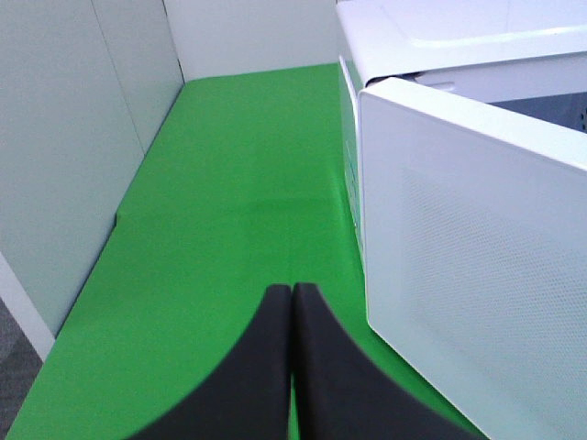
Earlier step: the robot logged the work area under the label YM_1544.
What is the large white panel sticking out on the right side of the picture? An open door
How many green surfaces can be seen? Just one
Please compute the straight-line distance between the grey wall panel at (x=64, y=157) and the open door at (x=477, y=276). 56.2 cm
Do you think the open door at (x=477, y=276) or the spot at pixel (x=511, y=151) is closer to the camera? The spot at pixel (x=511, y=151)
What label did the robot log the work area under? The work area was logged under the label YM_1544.
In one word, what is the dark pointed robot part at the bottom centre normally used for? Gripping
